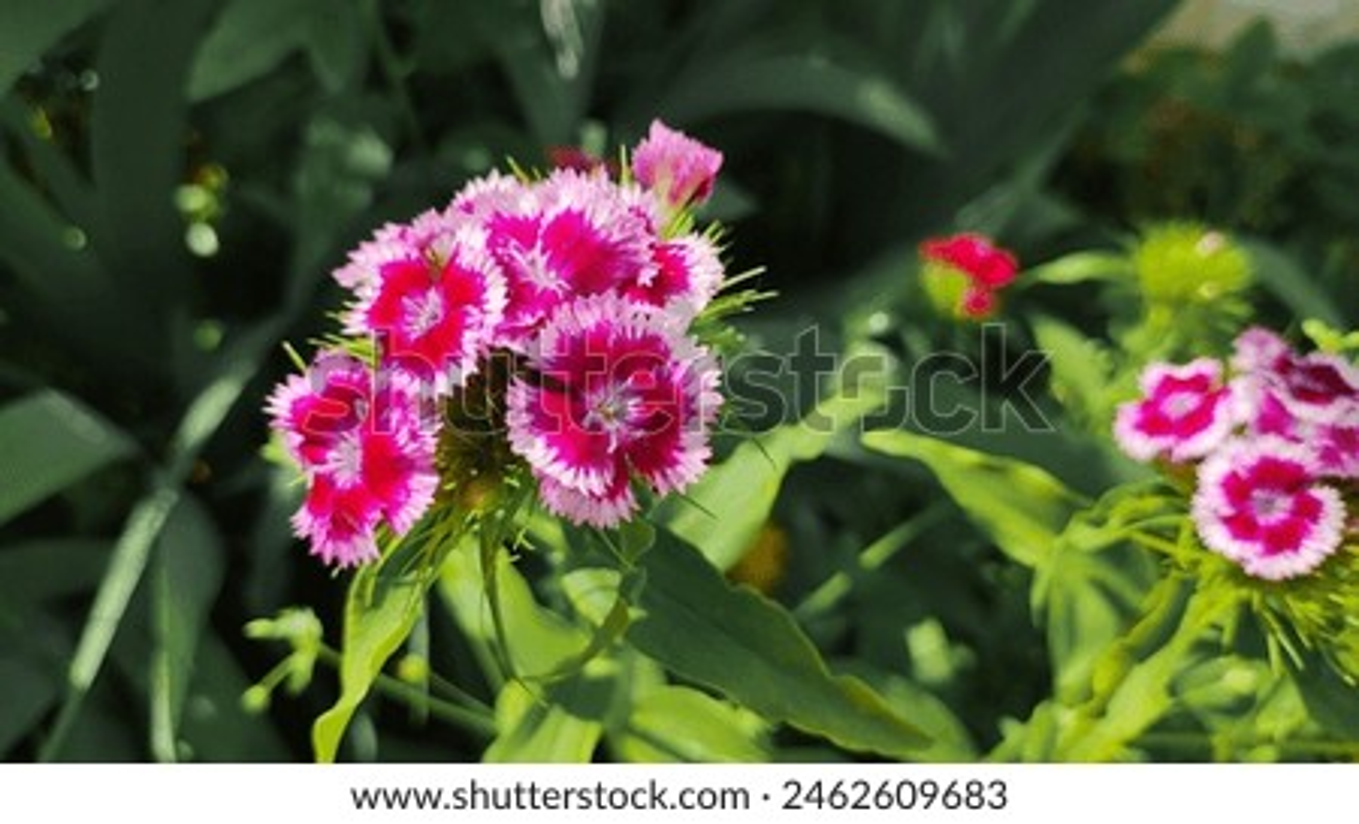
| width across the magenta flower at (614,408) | 3 cm |
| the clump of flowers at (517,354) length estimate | 6 cm |
